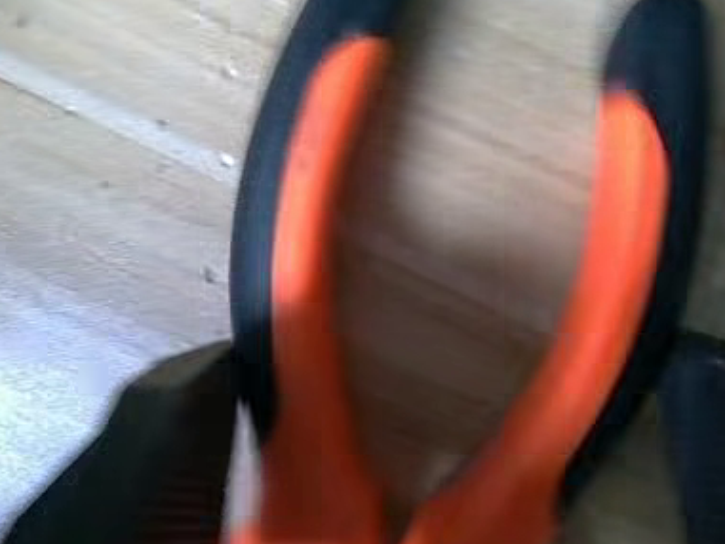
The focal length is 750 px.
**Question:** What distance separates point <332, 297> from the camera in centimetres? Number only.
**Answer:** 9.9

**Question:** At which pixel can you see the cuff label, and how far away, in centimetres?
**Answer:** no cuff label in this image

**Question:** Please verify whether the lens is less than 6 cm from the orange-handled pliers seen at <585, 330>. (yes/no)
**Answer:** no

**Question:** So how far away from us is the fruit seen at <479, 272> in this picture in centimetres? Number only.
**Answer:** fruit not visible

